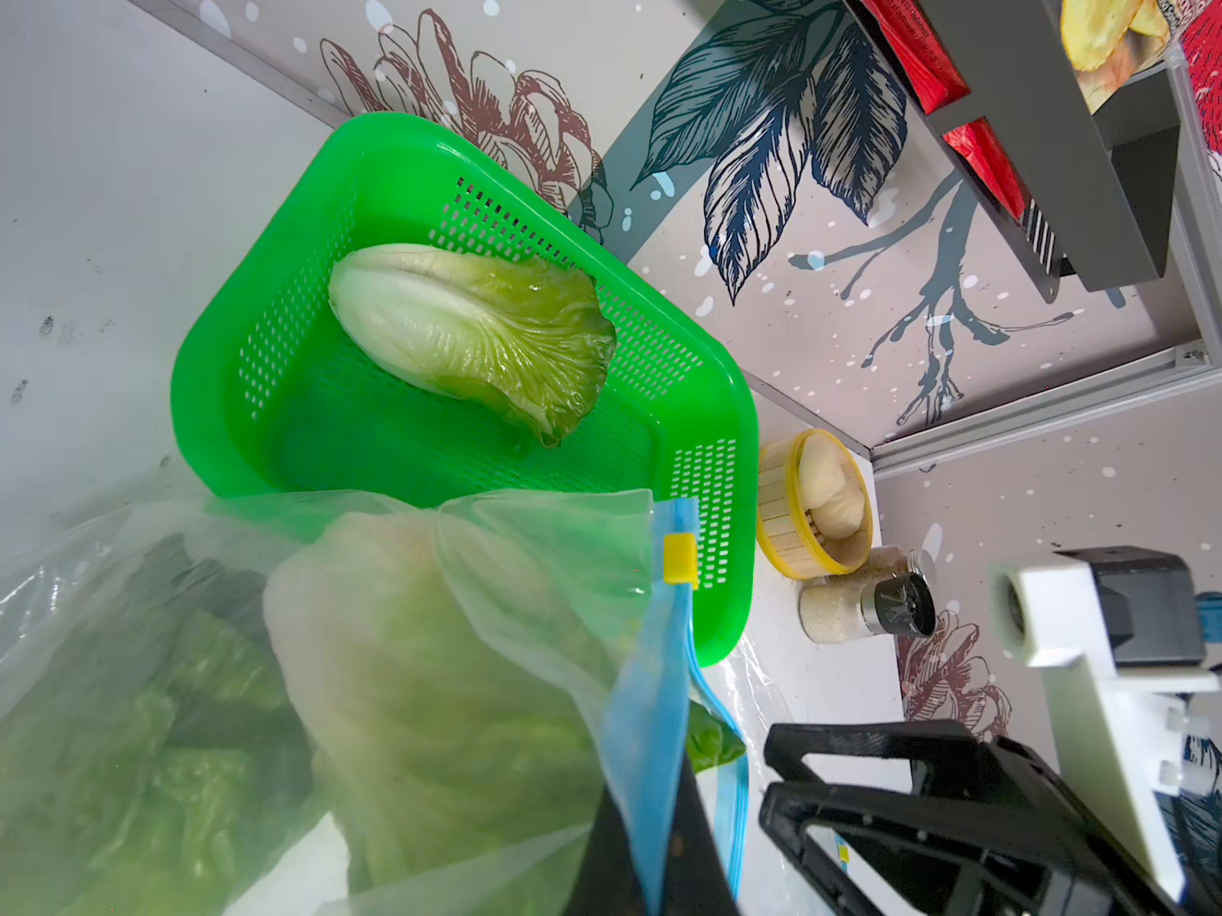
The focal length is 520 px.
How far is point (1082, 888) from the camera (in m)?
0.134
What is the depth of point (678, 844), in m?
0.066
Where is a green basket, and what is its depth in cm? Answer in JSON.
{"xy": [289, 413], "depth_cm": 32.3}
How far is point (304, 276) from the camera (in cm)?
28.6
